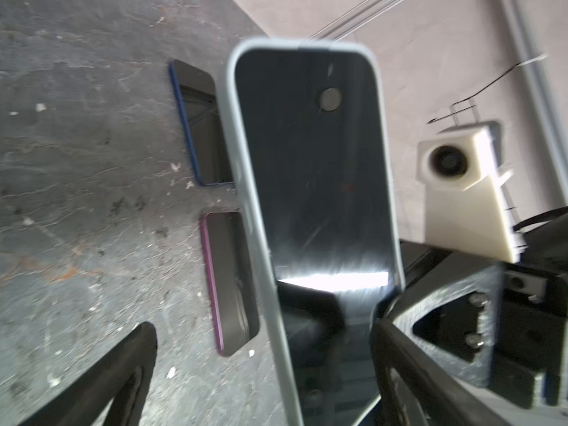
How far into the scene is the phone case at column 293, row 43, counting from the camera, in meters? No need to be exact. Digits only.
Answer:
0.08
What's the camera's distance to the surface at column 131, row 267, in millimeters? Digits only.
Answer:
190
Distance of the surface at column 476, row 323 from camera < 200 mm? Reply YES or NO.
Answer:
YES
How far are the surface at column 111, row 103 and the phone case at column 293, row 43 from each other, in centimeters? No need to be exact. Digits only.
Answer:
21
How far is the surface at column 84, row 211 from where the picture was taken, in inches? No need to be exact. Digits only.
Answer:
7
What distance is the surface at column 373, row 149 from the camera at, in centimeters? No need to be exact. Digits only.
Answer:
10
